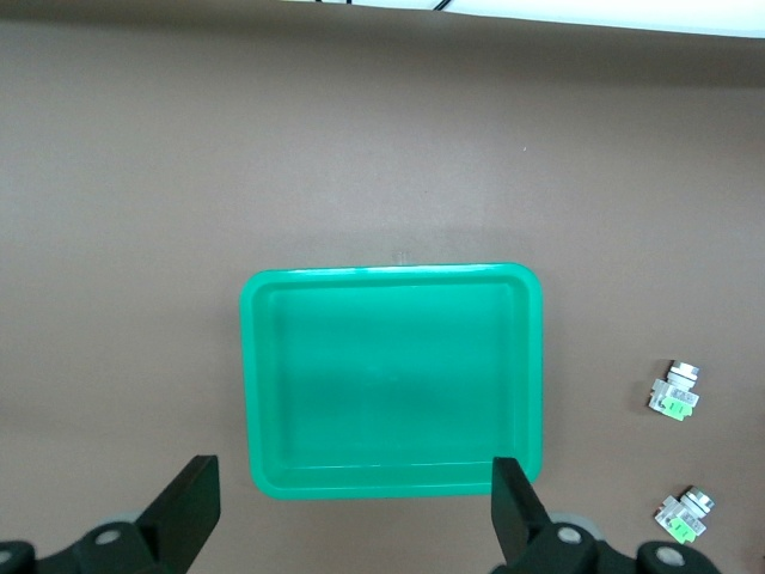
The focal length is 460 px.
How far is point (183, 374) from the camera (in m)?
0.548
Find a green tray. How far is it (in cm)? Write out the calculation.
Location: (395, 377)
Edge pixels: (246, 386), (541, 376)
Apparent size = √((541 − 246)² + (386 − 376)²) = 295 px
Real size ≈ 32.9 cm
Distance = focal length × real size / apparent size = 460 × 32.9 / 295 = 51.3 cm
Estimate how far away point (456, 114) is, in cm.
52.0
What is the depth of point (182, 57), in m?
0.515
